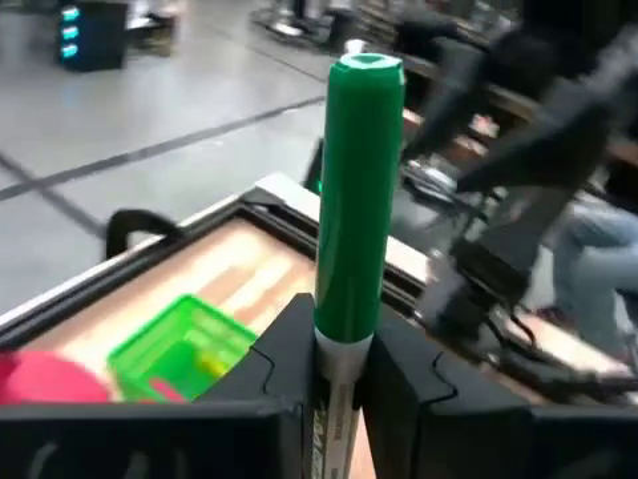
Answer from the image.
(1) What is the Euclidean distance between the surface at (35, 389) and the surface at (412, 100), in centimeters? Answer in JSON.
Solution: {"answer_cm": 37.2}
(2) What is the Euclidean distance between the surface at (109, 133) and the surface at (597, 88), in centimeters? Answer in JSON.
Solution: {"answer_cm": 274.9}
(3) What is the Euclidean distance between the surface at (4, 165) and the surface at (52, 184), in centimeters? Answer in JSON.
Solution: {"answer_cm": 24.8}
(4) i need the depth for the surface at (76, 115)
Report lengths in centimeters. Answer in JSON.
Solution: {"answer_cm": 258.3}
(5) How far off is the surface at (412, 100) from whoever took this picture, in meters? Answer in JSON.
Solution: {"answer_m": 0.318}
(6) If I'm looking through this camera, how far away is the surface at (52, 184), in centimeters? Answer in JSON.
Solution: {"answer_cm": 197.6}
